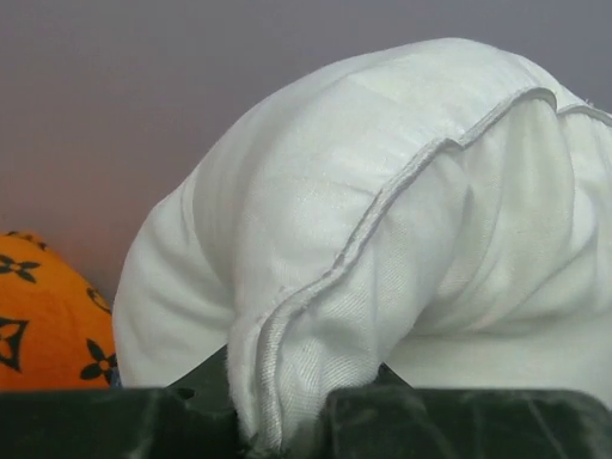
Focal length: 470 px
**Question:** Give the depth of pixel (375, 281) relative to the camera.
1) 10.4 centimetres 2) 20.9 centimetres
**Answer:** 1

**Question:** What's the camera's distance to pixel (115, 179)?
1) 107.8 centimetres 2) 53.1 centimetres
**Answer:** 2

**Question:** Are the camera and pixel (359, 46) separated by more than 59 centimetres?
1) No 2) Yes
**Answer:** 1

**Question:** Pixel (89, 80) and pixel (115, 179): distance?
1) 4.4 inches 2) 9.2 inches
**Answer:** 1

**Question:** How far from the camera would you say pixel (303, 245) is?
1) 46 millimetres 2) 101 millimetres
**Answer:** 2

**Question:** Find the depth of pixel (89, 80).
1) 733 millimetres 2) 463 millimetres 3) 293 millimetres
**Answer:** 2

